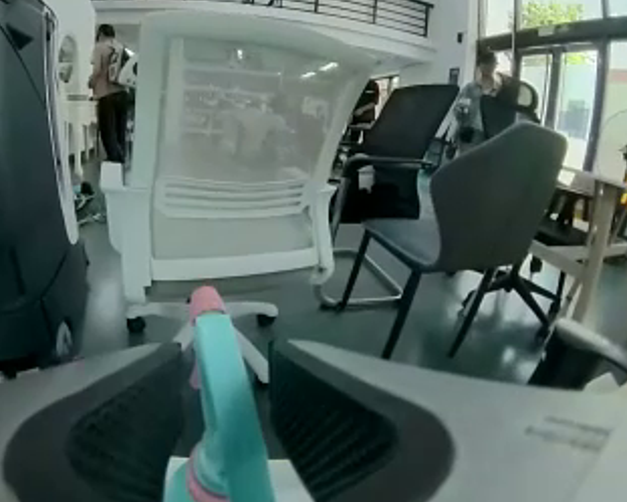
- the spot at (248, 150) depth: 21.4 inches
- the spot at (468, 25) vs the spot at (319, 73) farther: the spot at (468, 25)
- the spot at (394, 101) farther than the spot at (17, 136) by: 37.7 inches
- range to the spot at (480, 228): 30.3 inches
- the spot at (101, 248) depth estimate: 50.7 inches
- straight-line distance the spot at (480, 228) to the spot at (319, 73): 21.7 inches
